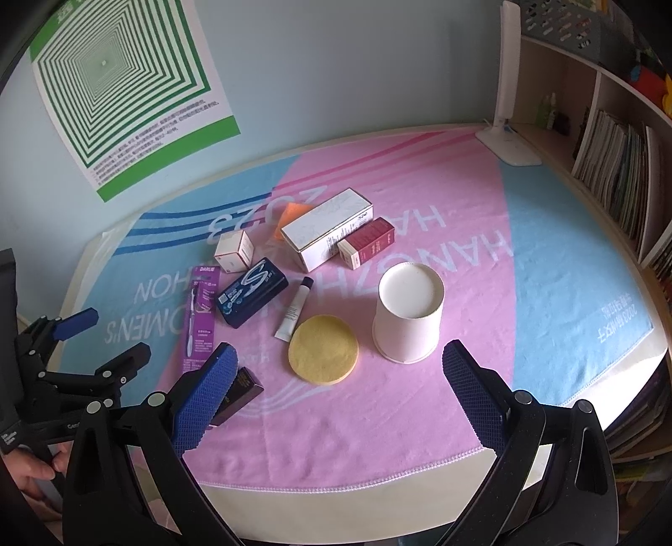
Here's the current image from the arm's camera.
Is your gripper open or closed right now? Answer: Wide open
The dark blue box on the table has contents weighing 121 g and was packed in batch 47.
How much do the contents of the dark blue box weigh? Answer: The contents of the dark blue box weigh 121 g.
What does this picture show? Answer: Your open gripper is over a table covered with a pink and blue cloth, on which small boxes, a tube, a round yellow object and a white paper cup are laid out.
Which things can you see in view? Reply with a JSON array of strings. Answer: ["white paper cup", "round yellow object", "small white tube with a dark cap", "dark blue box", "purple package", "long white box", "dark red box", "small white and red box", "orange object", "small dark box", "pink and blue cloth", "table", "green and white poster", "white stand", "shelves", "gripper", "hand"]
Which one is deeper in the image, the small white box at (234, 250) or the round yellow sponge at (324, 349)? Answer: I think the small white box.
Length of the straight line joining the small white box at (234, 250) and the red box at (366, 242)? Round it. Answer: 0.17 m or so.
